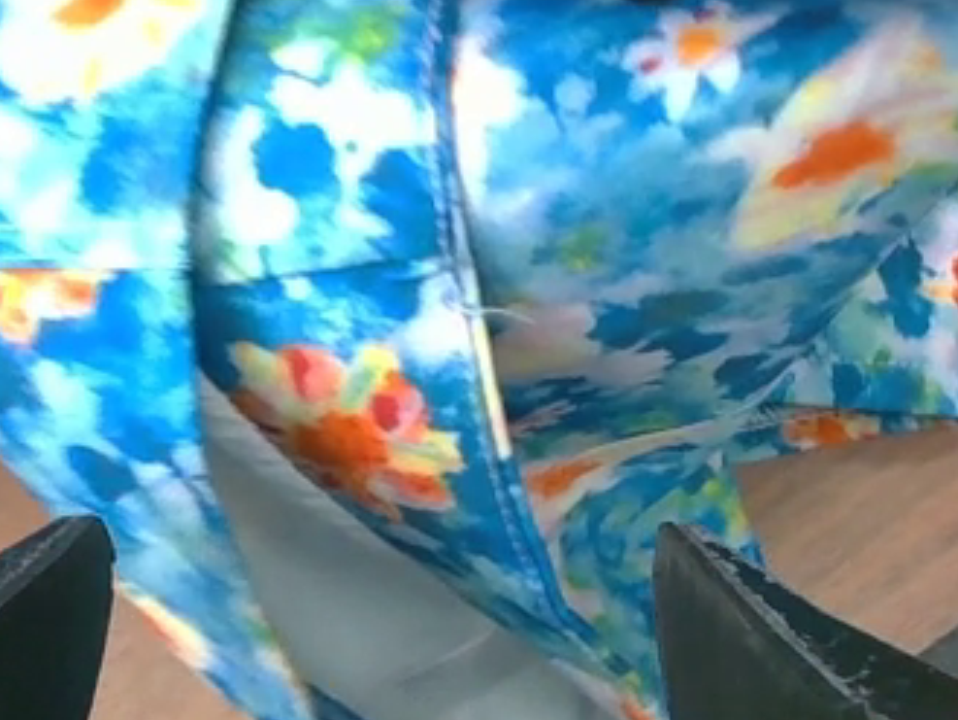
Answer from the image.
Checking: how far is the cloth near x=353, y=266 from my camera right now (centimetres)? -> 15.6 centimeters.
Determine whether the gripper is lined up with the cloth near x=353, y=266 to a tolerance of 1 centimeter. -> No.
